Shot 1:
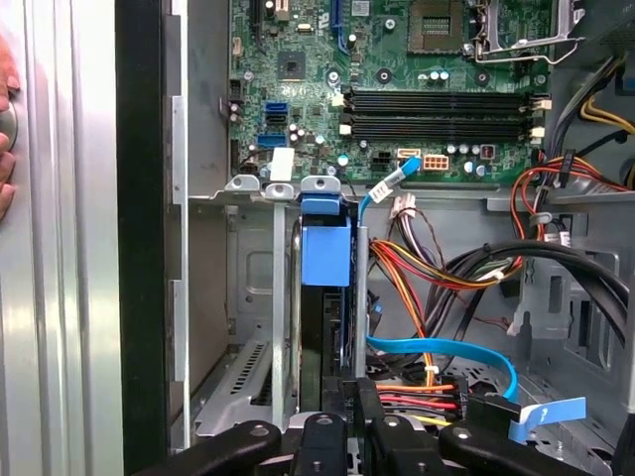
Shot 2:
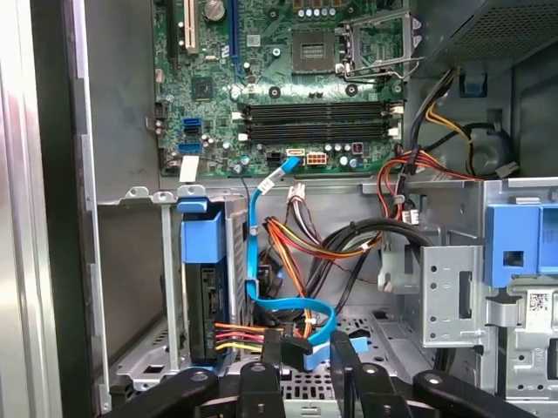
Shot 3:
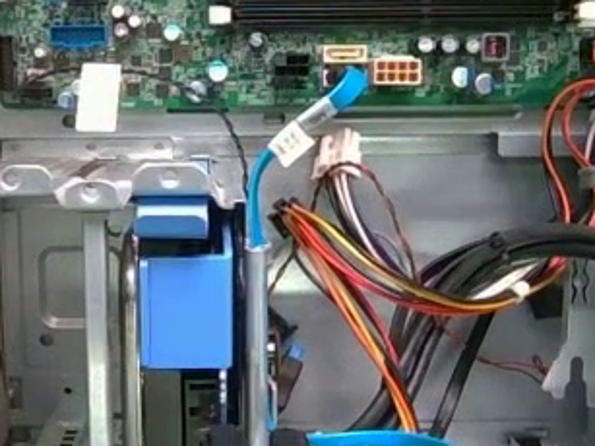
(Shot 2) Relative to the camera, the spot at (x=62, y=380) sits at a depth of 20.4 centimeters.
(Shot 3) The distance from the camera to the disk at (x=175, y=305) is 17.6 centimeters.
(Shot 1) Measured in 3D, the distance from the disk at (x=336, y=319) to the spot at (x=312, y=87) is 20.1 centimeters.
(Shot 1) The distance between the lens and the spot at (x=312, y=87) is 30.5 centimeters.
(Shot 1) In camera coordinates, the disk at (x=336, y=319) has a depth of 18.0 centimeters.
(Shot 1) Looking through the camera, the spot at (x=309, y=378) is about 18.1 centimeters away.
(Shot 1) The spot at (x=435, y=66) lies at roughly 30.0 centimeters from the camera.
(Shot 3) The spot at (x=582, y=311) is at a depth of 29.3 centimeters.
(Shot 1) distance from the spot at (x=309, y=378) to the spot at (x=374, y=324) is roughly 13.7 centimeters
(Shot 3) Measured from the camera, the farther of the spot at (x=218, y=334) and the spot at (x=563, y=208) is the spot at (x=563, y=208).
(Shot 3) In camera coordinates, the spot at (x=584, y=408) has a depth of 35.7 centimeters.
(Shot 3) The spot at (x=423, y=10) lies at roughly 30.6 centimeters from the camera.
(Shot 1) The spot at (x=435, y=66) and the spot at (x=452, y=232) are 13.1 centimeters apart.
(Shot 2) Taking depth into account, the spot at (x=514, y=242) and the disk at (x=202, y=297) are 18.4 centimeters apart.
